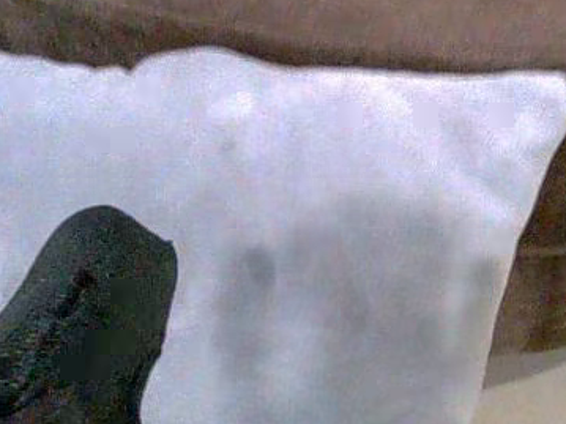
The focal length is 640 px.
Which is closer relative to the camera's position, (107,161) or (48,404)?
(48,404)

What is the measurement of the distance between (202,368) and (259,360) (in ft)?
0.070

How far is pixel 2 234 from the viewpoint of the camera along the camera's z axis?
0.273 meters

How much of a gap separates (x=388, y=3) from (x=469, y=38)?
0.036 metres

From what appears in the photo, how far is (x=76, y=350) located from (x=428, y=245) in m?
0.174

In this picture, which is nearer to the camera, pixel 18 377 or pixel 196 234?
pixel 18 377

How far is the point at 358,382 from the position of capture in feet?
0.770

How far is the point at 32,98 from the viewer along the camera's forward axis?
27.5cm

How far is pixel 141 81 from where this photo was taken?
10.36 inches

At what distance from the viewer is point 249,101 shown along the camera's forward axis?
0.243m

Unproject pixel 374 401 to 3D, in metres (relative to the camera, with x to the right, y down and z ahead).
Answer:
(0.034, 0.070, 0.238)

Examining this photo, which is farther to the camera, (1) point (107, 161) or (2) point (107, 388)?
(1) point (107, 161)

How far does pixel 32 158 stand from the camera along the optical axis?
26.4 cm

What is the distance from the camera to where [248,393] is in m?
0.237

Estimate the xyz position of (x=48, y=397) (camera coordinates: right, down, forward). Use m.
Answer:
(-0.023, 0.018, 0.065)

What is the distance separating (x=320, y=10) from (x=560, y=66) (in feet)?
0.338

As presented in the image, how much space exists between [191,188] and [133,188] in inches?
0.92

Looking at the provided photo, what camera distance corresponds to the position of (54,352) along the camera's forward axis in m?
0.068

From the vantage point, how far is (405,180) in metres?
0.228

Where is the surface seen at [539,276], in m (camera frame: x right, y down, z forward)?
(0.158, 0.040, 0.384)

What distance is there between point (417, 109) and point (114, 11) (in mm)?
156
